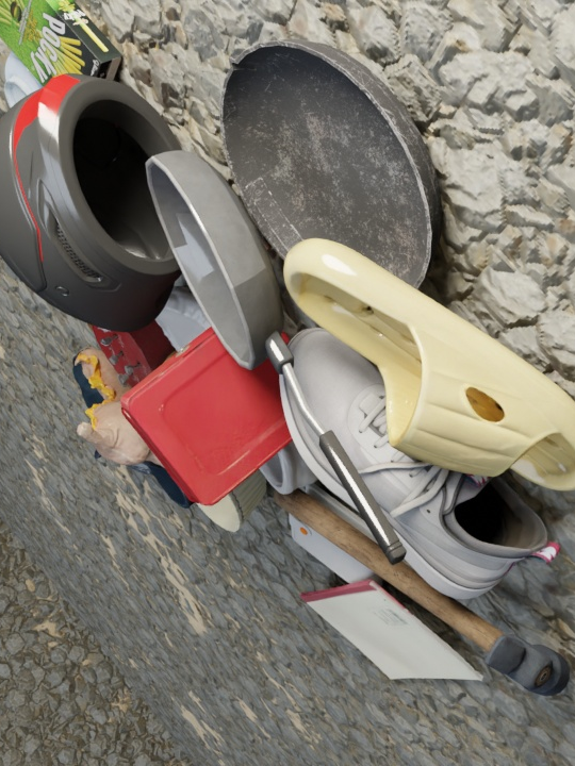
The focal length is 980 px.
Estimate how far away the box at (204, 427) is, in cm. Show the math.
Opposite edges: (157, 458), (272, 368)
Physical size parallel to the image plane ≈ 13.3 cm
Apparent size = sqrt((272 - 157)^2 + (458 - 368)^2) = 146 px
Depth = focal length * physical size / apparent size = 980 * 13.3 / 146 = 89.3 cm
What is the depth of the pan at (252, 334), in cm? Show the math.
Opposite edges: (183, 152), (390, 561)
Physical size parallel to the image plane ≈ 33.7 cm
Apparent size = sqrt((390 - 183)^2 + (561 - 152)^2) = 458 px
Depth = focal length * physical size / apparent size = 980 * 33.7 / 458 = 72.1 cm
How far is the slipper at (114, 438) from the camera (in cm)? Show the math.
Opposite edges: (94, 348), (181, 506)
Physical size parallel to the image plane ≈ 24.7 cm
Apparent size = sqrt((181 - 94)^2 + (506 - 348)^2) = 180 px
Depth = focal length * physical size / apparent size = 980 * 24.7 / 180 = 134.5 cm
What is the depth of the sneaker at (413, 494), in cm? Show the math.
Opposite edges: (291, 338), (541, 556)
Physical size parallel to the image plane ≈ 26.0 cm
Apparent size = sqrt((541 - 291)^2 + (556 - 338)^2) = 332 px
Depth = focal length * physical size / apparent size = 980 * 26.0 / 332 = 76.7 cm
